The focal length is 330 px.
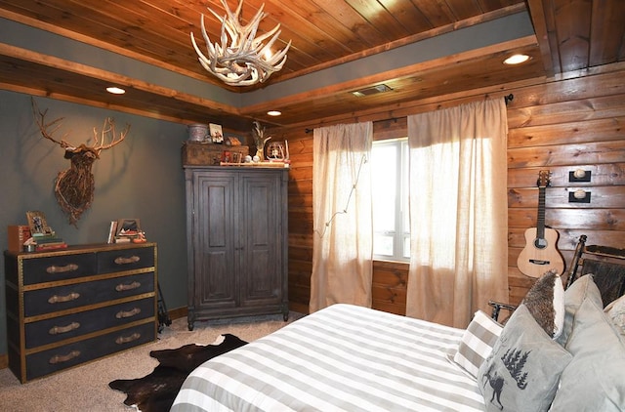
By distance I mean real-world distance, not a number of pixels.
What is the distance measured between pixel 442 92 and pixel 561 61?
90 centimetres

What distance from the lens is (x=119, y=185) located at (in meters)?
3.49

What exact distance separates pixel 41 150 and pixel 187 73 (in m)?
1.48

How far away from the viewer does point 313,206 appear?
399 centimetres

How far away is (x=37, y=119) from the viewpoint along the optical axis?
291cm

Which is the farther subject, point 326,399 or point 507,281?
point 507,281

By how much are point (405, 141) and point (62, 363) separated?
364cm

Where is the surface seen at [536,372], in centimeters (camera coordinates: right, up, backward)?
(74, -55, -110)

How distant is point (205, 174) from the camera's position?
3.60 m

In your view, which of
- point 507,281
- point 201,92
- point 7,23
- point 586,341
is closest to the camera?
point 586,341

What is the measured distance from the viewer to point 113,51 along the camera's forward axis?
277 centimetres

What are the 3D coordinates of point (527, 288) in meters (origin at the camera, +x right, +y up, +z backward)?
(1.77, -0.68, -2.74)

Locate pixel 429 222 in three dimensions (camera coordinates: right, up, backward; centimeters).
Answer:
(111, -15, -319)

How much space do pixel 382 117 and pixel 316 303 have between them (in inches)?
87.5

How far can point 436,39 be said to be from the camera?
100 inches

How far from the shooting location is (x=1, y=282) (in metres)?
2.79

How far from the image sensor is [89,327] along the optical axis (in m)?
2.81

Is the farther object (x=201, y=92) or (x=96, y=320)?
(x=201, y=92)

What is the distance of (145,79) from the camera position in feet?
9.88

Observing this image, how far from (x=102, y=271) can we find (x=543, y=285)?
10.5 ft

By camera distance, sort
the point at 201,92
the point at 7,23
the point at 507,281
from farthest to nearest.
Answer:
the point at 201,92
the point at 507,281
the point at 7,23

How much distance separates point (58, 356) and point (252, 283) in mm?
1773

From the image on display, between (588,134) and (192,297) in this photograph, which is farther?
(192,297)
